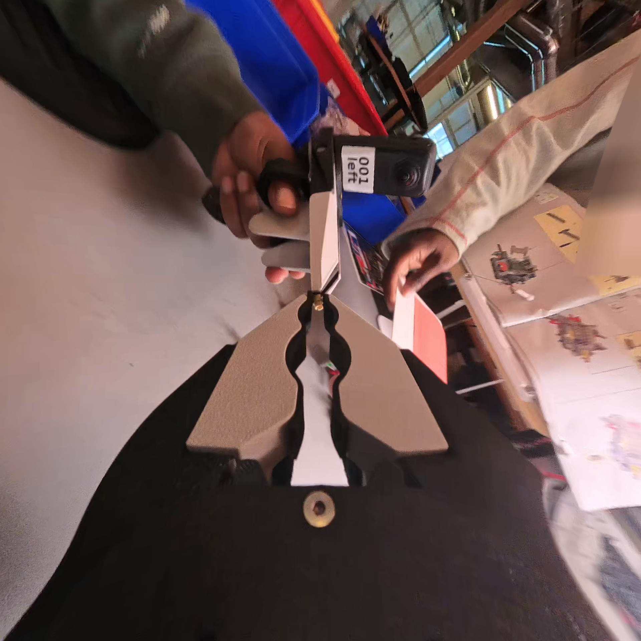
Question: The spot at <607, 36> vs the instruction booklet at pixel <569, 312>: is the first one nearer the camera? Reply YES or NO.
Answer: NO.

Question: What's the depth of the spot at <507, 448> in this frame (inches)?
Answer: Depth: 2.5 in.

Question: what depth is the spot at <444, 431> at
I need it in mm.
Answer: It's 68 mm away.

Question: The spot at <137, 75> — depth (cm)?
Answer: Its depth is about 21.6 cm.

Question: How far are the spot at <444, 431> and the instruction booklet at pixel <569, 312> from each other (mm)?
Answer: Around 468 mm.

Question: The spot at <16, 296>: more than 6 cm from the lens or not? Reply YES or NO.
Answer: YES.

